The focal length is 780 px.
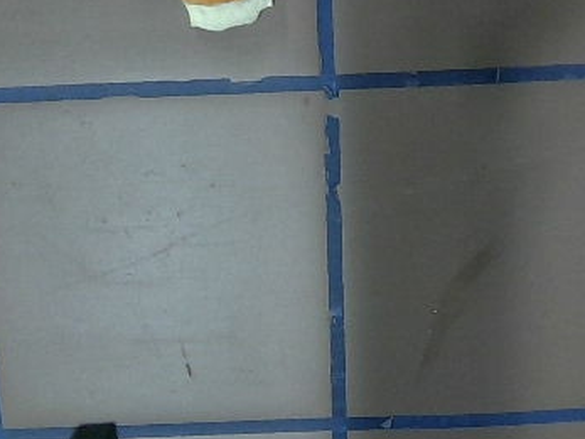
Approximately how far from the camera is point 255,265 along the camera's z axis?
20.76 inches

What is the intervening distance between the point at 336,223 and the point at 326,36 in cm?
12.3

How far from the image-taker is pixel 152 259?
0.53 m

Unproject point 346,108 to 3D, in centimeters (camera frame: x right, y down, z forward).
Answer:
(3.5, -7.1, 49.7)

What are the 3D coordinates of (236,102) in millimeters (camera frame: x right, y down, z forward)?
(-36, -75, 497)

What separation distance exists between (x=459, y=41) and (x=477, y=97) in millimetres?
38

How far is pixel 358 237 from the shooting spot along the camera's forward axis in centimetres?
52.1

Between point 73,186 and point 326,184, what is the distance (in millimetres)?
166

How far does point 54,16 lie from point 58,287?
18.0 centimetres

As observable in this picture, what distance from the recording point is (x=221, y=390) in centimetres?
55.3

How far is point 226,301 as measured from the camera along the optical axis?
0.53 m

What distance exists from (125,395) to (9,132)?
0.646 feet

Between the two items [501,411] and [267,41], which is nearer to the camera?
[267,41]

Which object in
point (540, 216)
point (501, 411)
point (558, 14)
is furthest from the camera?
point (501, 411)

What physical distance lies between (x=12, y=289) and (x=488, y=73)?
0.34m

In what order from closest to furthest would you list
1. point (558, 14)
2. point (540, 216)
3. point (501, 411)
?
point (558, 14)
point (540, 216)
point (501, 411)

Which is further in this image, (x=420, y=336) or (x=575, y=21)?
(x=420, y=336)

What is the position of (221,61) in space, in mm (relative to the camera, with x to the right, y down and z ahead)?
(-45, -100, 490)

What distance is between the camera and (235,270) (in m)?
0.53

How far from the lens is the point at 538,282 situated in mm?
529

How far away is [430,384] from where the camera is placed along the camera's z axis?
0.55 m

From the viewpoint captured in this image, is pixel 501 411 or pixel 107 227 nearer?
pixel 107 227

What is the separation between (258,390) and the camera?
0.55 metres
